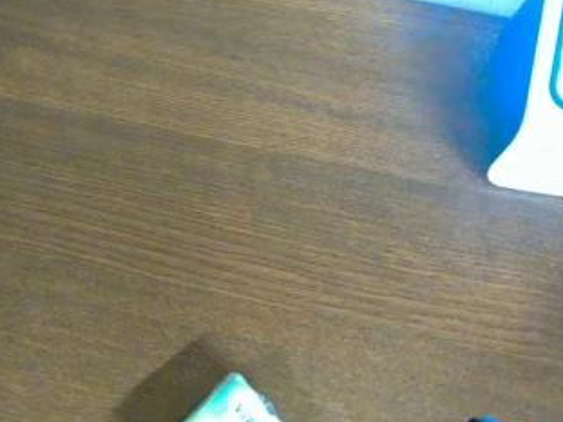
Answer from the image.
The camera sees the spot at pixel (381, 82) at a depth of 45 cm.
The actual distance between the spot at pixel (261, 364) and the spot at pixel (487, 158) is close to 22 cm.
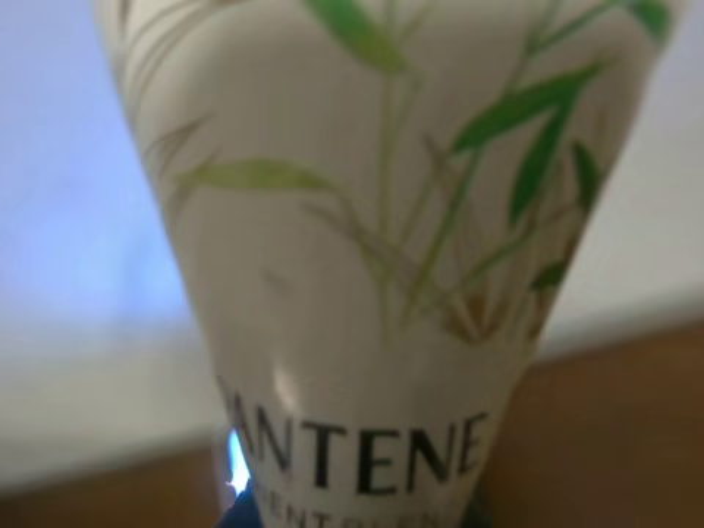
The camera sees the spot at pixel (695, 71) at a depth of 14 cm.
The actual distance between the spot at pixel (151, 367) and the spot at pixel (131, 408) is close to 7 cm.
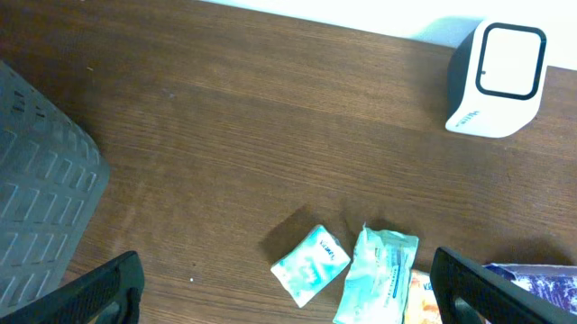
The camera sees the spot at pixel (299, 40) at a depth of 44 cm.
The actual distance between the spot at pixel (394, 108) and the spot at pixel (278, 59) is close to 18 cm.
